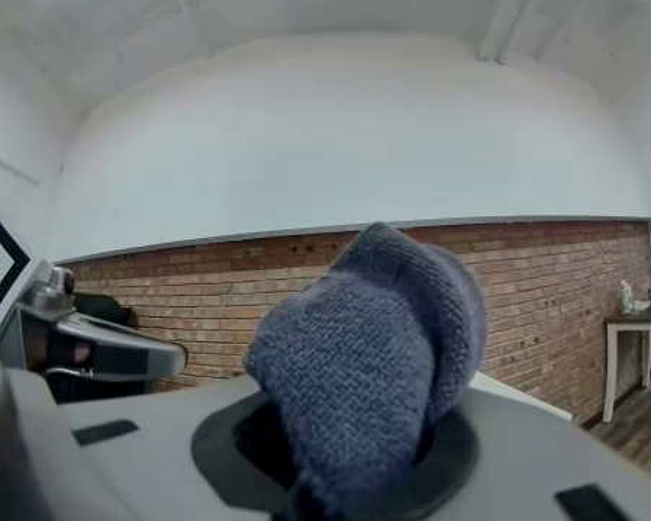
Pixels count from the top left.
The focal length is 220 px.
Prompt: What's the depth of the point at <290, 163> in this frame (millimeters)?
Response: 1000mm

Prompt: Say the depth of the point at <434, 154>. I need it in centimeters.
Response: 94.6cm

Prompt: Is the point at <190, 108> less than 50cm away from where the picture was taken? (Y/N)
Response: N

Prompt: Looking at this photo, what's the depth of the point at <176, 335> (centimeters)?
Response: 103.8cm

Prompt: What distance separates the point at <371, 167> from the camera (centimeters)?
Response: 95.8cm

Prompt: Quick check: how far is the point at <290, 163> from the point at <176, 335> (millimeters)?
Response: 1081mm

